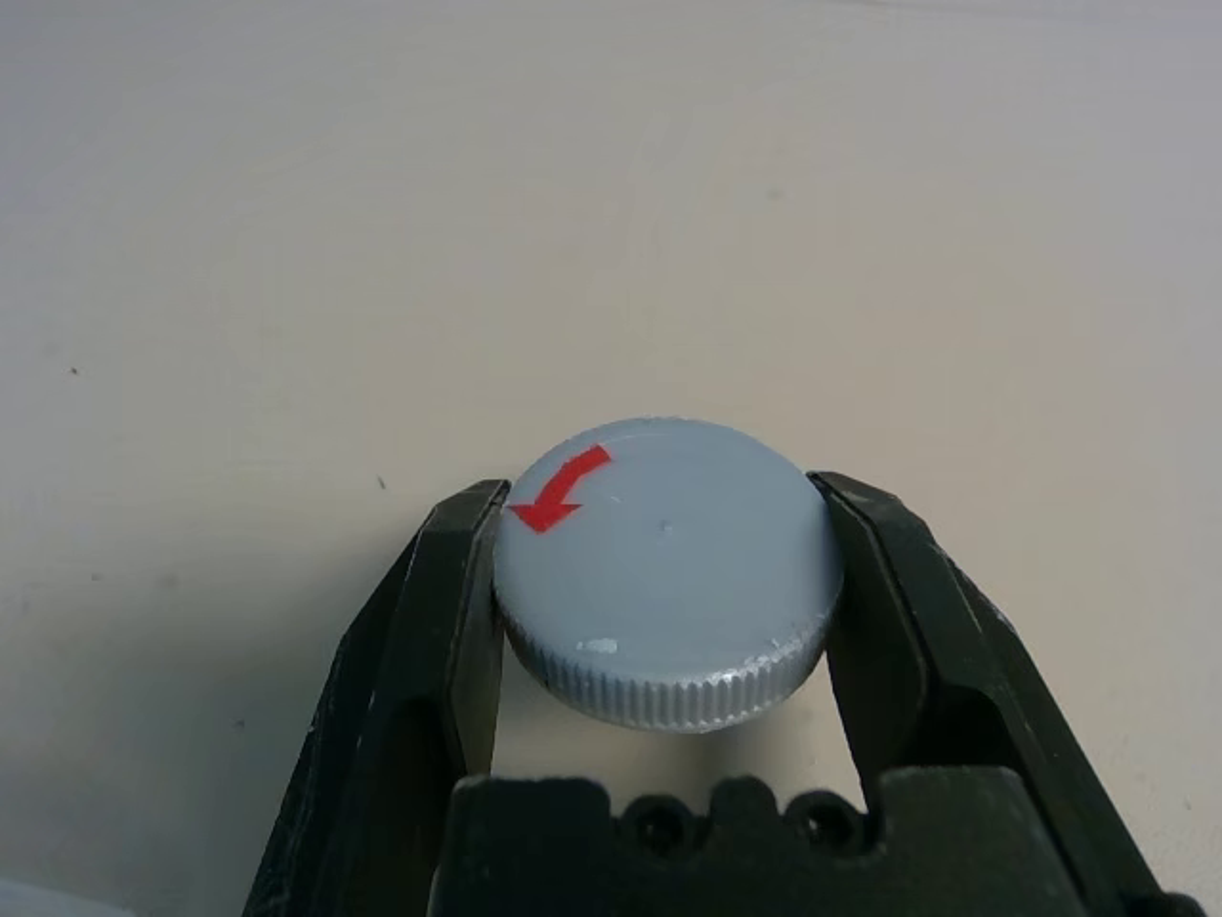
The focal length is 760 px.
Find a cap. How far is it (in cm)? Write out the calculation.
Location: (669, 568)
Edge pixels: (495, 575), (837, 575)
Apparent size = 837 - 495 = 342 px
Physical size ≈ 4.8 cm
Distance = focal length · physical size / apparent size = 760 · 4.8 / 342 = 10.7 cm
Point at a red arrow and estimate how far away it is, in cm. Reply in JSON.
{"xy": [556, 493], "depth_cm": 11.4}
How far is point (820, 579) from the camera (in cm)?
10.4
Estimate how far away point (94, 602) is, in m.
0.154
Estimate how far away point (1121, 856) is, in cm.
6.2
